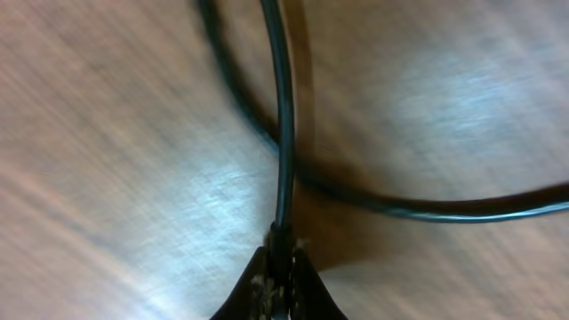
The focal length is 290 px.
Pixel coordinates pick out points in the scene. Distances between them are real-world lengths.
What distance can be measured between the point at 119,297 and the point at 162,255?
1.30 inches

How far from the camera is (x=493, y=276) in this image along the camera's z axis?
0.281ft

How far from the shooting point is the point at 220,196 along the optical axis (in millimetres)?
92

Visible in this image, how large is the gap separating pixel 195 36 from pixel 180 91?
0.016 m

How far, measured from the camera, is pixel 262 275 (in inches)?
2.86

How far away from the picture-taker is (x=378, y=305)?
0.096 m

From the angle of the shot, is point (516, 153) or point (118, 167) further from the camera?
point (118, 167)

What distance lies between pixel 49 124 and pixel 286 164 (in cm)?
8.1

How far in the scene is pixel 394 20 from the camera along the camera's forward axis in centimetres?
6.8

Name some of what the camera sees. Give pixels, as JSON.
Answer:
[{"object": "cord", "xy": [283, 116]}]

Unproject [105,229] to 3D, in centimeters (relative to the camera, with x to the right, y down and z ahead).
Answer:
(-6.6, 2.5, 10.6)

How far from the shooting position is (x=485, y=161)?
0.075 m

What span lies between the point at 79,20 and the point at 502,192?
12.7 cm

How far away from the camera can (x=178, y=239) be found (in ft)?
0.332

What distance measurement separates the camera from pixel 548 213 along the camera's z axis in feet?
0.252

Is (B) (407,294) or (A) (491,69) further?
(B) (407,294)

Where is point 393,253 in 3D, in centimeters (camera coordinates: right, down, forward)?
(3.3, 2.9, 8.9)

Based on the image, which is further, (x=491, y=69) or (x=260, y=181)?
(x=260, y=181)
